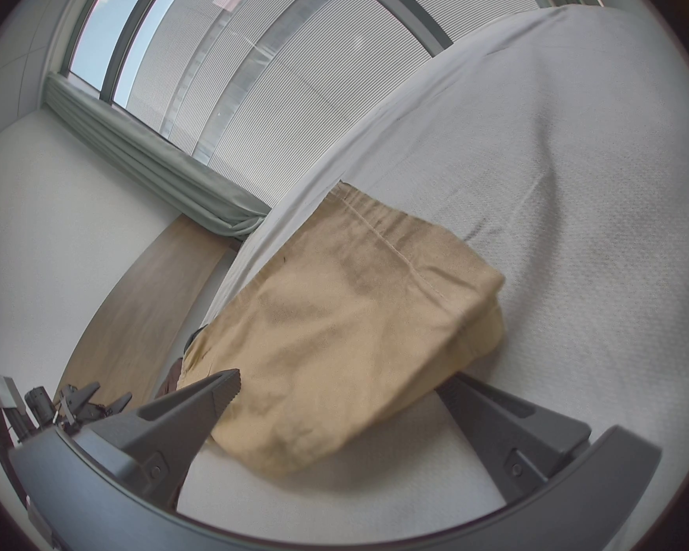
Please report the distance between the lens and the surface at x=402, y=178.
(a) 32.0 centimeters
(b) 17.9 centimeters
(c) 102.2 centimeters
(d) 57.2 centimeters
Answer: b
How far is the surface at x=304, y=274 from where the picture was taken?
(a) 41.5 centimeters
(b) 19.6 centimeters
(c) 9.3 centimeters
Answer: b
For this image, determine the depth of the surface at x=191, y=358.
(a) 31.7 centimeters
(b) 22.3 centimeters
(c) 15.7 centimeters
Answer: a
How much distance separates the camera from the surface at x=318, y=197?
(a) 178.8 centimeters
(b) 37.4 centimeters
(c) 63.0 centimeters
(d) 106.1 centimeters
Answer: b
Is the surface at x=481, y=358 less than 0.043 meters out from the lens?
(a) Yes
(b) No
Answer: b
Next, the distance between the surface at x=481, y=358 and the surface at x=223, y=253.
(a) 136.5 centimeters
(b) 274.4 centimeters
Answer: a
